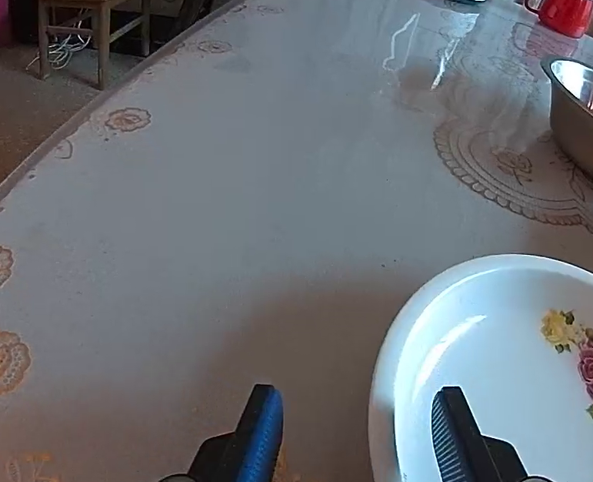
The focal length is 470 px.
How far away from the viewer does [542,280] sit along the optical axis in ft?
0.555

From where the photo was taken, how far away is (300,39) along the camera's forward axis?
1.213 feet

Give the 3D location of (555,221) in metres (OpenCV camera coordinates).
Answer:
(0.149, -0.013, 0.245)

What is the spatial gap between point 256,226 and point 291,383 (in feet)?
0.244

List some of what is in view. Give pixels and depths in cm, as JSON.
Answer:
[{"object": "red mug", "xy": [561, 8], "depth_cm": 63.7}, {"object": "table", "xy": [204, 214], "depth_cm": 20.3}, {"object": "white rose-patterned plate", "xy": [550, 430], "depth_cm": 14.5}]

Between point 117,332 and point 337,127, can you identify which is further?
point 337,127

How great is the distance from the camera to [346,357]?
0.162 metres

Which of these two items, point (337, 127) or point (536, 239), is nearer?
point (536, 239)

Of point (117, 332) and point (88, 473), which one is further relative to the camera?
point (117, 332)

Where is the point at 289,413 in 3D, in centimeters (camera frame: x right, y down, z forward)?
(-0.3, 5.5, 14.4)

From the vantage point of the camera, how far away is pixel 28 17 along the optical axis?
1.959 m

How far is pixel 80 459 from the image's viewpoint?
0.398 ft

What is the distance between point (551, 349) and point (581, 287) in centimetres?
2.9

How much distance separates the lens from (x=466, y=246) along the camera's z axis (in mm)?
215

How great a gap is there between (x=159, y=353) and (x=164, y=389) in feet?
0.046

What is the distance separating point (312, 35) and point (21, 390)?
0.351 meters

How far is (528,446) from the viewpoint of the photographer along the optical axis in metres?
0.139

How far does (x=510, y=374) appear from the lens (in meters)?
0.158
